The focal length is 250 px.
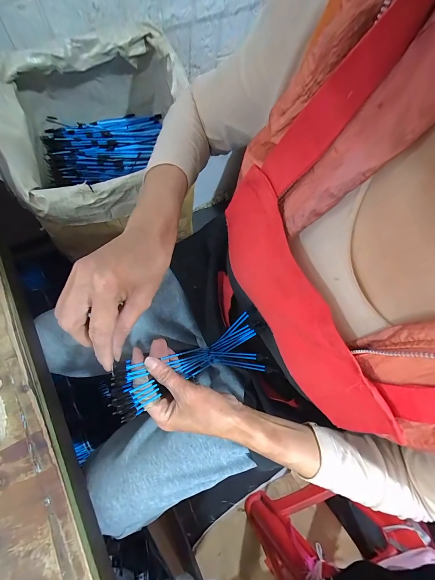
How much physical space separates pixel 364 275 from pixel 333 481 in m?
0.23

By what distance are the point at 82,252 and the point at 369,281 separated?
1.799ft

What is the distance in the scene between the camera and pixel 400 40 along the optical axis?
6.14 inches

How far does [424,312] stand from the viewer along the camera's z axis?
0.18 metres

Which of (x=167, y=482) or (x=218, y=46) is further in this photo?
(x=218, y=46)

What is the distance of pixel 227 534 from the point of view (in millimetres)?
777

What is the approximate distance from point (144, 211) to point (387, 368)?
24.8 cm

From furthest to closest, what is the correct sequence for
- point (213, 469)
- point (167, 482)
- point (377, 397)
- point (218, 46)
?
point (218, 46)
point (213, 469)
point (167, 482)
point (377, 397)

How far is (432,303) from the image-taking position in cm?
17.3

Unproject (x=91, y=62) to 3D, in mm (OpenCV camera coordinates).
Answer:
(-244, -413, 520)

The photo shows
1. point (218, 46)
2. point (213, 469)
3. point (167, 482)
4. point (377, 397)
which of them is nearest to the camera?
point (377, 397)

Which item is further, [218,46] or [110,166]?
[218,46]

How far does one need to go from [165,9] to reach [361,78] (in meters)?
0.63

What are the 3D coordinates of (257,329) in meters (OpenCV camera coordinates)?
(0.043, 0.051, 0.299)

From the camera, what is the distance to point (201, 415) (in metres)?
0.25

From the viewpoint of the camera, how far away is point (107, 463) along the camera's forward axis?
0.961ft

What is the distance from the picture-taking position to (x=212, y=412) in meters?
0.25

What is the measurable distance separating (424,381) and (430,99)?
15.5 cm

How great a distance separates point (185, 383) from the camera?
10.23 inches

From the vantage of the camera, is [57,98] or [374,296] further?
[57,98]

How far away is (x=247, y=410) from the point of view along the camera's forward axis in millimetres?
272

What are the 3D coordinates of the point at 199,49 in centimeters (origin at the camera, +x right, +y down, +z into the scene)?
(-5.5, -54.4, 68.9)

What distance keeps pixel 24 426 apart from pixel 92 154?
1.892 ft
